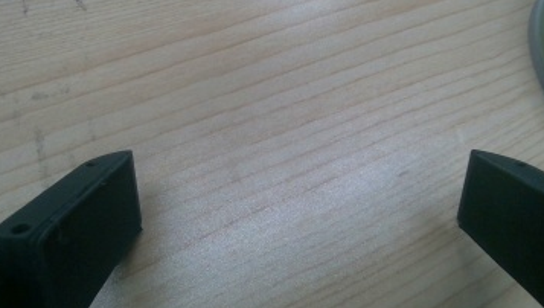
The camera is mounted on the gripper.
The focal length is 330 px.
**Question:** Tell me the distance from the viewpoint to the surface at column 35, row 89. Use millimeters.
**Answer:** 116 mm

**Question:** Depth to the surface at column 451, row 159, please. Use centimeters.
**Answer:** 11.5 cm

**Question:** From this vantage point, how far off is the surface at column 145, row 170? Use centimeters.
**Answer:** 10.6 cm

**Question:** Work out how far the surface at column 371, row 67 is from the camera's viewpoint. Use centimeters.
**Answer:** 12.9 cm

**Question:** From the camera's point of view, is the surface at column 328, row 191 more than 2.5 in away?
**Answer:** yes

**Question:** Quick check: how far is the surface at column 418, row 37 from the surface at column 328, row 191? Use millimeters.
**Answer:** 80 mm

